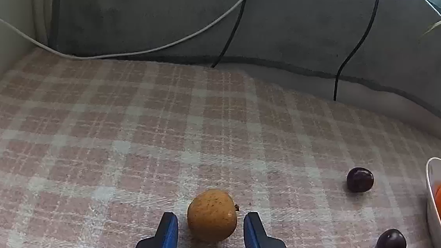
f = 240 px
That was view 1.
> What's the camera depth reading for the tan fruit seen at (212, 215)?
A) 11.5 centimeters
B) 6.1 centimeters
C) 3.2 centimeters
A
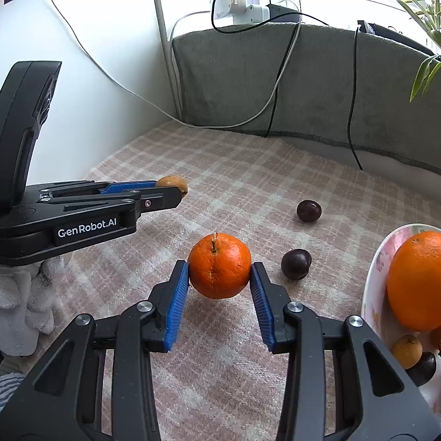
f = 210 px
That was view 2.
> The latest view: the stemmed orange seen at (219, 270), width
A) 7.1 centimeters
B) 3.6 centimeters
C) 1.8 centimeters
B
